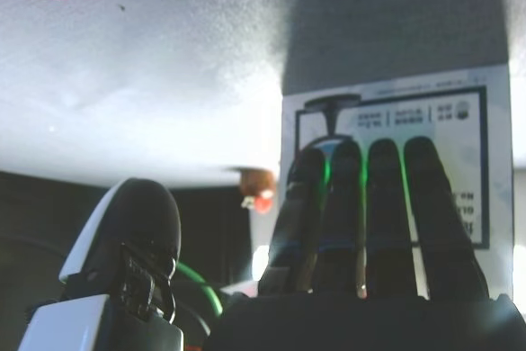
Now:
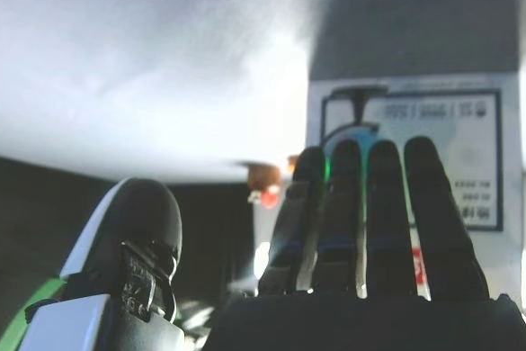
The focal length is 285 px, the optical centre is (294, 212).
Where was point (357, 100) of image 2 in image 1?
[329, 112]
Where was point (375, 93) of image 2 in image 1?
[347, 103]
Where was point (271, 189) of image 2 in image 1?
[264, 194]
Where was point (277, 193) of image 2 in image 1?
[271, 198]
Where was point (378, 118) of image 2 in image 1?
[350, 129]
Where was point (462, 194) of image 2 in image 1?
hidden
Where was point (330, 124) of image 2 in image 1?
[304, 138]
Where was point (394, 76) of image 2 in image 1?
[369, 87]
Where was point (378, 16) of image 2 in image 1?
[342, 30]
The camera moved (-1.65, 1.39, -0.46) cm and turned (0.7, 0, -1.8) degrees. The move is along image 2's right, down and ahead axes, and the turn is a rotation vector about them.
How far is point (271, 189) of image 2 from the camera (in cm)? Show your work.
In image 1: (264, 194)
Lens distortion: small
Without the rotation = (264, 194) rotated by (-0.7, 0, 1.8) degrees = (265, 197)
Shift in y = 197 - 189 = 8 px, too small to triangulate
Depth ≈ 51.4 cm
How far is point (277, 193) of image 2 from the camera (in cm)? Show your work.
In image 1: (271, 198)
Lens distortion: small
Without the rotation = (271, 198) rotated by (-0.7, 0, 1.8) degrees = (271, 201)
Shift in y = 201 - 193 = 8 px, too small to triangulate
Depth ≈ 52.4 cm
